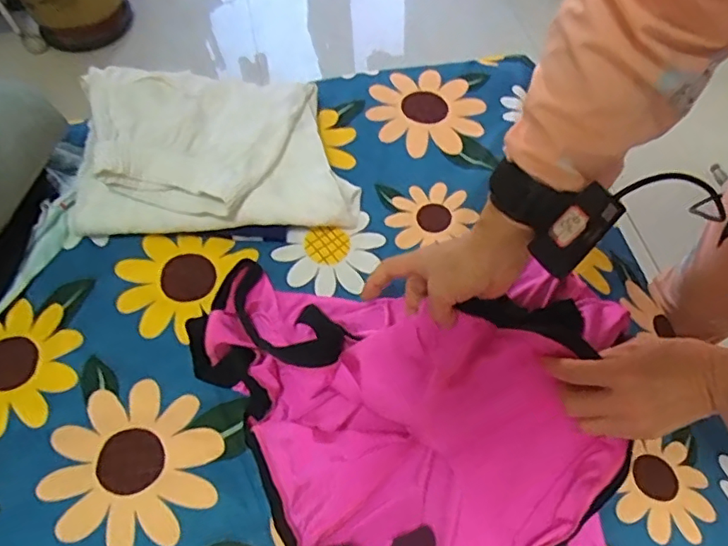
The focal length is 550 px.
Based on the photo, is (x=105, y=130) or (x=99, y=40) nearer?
(x=105, y=130)

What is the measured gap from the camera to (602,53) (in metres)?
0.340

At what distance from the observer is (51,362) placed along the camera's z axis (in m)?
0.607

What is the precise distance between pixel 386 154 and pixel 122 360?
1.314 ft

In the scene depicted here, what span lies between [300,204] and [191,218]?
0.408ft

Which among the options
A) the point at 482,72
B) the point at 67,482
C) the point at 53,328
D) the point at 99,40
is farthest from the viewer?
the point at 99,40

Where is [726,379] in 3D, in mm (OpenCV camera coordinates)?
(269, 79, 393)

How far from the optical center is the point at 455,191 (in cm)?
68.0

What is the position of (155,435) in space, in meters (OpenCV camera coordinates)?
(-0.204, 0.160, 0.560)

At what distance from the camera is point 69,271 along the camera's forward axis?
0.672m

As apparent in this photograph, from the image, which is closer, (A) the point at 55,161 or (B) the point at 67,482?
(B) the point at 67,482

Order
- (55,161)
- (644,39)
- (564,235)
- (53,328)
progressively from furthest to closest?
1. (55,161)
2. (53,328)
3. (564,235)
4. (644,39)

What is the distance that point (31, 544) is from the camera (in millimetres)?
521

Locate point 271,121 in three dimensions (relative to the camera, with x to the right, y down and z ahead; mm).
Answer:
(-111, -183, 674)

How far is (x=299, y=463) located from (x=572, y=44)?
0.400 m

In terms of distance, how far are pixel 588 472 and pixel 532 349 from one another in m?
0.113

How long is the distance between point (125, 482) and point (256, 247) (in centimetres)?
27.9

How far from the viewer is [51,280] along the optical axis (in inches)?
26.17

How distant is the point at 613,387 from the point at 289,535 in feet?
0.943

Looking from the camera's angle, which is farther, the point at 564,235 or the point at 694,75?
the point at 564,235

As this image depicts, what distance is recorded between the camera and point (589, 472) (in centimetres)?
46.2

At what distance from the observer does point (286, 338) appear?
1.885ft

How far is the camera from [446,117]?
2.456ft
